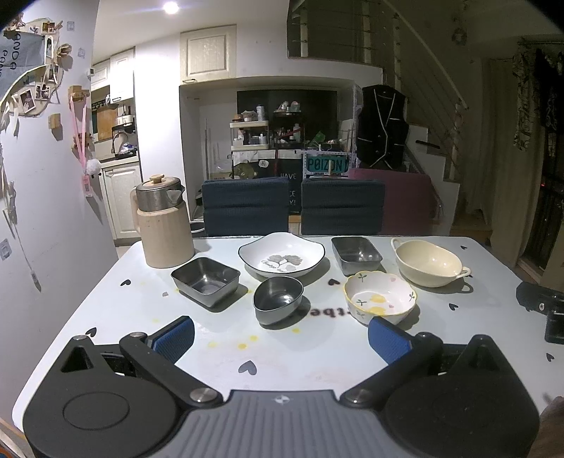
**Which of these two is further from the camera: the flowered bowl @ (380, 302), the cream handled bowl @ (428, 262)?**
cream handled bowl

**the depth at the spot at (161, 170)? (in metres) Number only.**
2.095

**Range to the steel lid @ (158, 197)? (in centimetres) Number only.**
55.2

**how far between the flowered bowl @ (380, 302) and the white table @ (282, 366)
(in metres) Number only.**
0.215

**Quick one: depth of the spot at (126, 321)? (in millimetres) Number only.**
392

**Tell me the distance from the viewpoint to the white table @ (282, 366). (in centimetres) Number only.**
33.4

